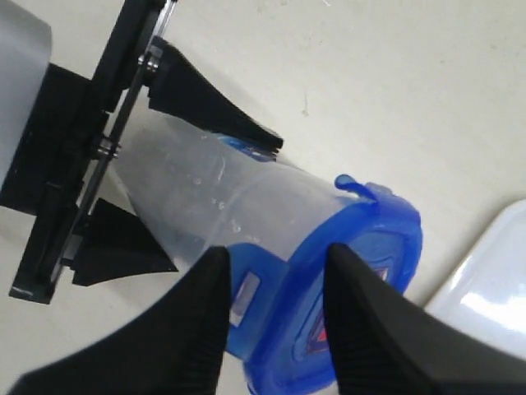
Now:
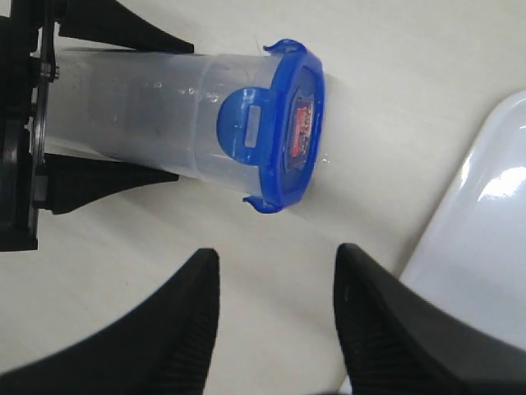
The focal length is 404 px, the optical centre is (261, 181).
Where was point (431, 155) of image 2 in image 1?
[466, 225]
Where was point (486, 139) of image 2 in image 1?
[517, 222]
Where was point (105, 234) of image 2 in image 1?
hidden
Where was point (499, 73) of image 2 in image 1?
out of view
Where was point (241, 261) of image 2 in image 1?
hidden
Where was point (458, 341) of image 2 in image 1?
on the gripper
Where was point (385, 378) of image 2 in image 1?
on the gripper
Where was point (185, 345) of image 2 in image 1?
on the gripper
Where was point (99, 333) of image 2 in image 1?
on the gripper
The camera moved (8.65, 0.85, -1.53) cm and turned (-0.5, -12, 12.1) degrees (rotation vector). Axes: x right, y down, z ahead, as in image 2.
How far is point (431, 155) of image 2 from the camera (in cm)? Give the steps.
Same point in image 1: (466, 225)
Lens distortion: small
Without the rotation = (466, 225) rotated by (0.5, 12, -12.1) degrees = (592, 167)
Shift in x = 592 − 431 = 161 px
Pixels from centre = 592 − 261 = 331 px
Depth = (focal length × move right − pixels from centre × move ahead) ÷ shift = (404 × 8.65 − 331 × (-1.53)) ÷ 161 = (3494.6 − (-506.43)) ÷ 161 = 4001.03 ÷ 161 = 24.9 cm
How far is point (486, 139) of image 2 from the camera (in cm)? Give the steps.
Same point in image 1: (517, 222)
Lens distortion: small
Without the rotation = (517, 222) rotated by (0.5, 12, -12.1) degrees = (659, 151)
Shift in x = 659 − 486 = 173 px
Pixels from centre = 659 − 261 = 398 px
Depth = (focal length × move right − pixels from centre × move ahead) ÷ shift = (404 × 8.65 − 398 × (-1.53)) ÷ 173 = (3494.6 − (-608.94)) ÷ 173 = 4103.54 ÷ 173 = 23.7 cm
